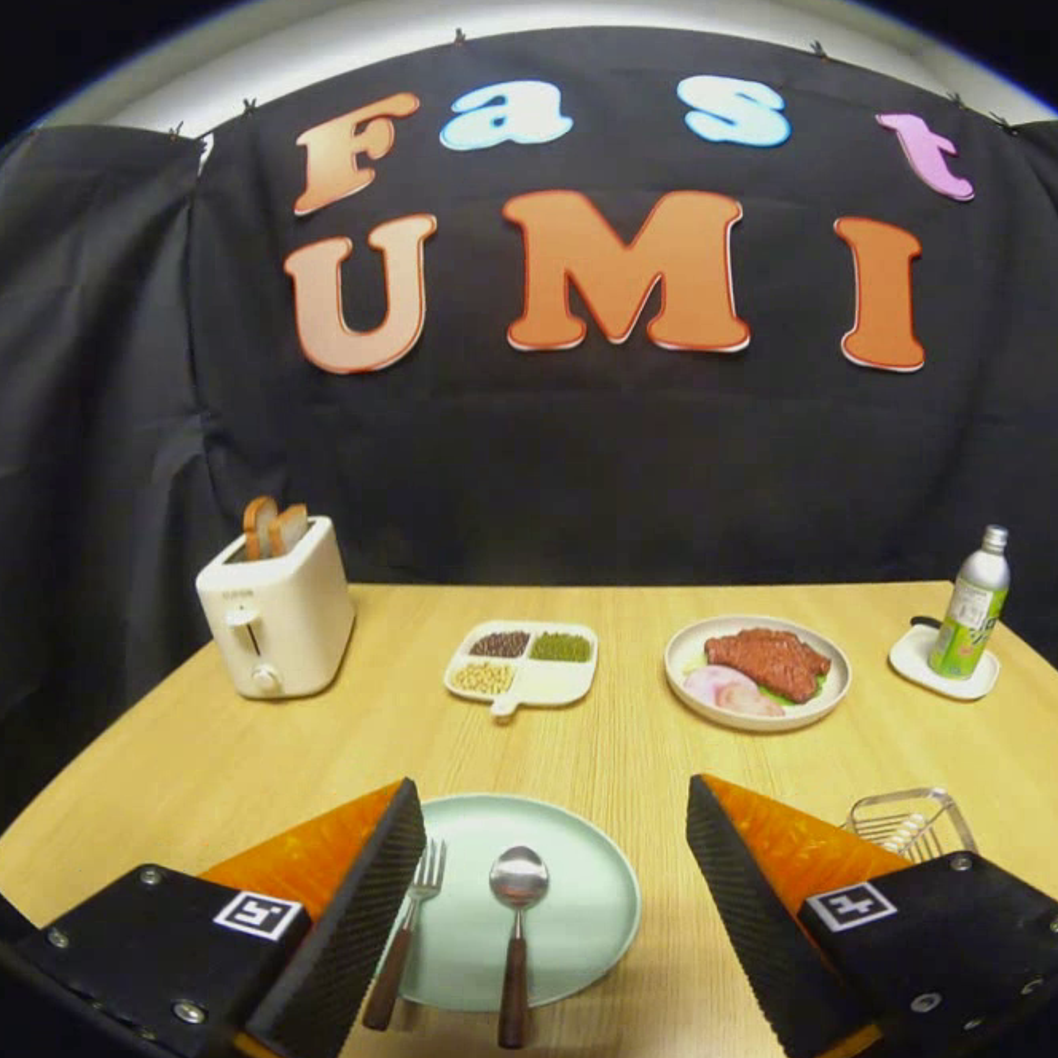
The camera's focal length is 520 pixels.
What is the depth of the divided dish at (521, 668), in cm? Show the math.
Physical size ≈ 15.9 cm
Edges: (448, 667), (596, 667)
Apparent size = 596 - 448 = 148 px
Distance from the camera = focal length · physical size / apparent size = 520 · 15.9 / 148 = 55.9 cm
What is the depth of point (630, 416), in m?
0.733
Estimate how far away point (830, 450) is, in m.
0.704
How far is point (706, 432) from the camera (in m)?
0.725
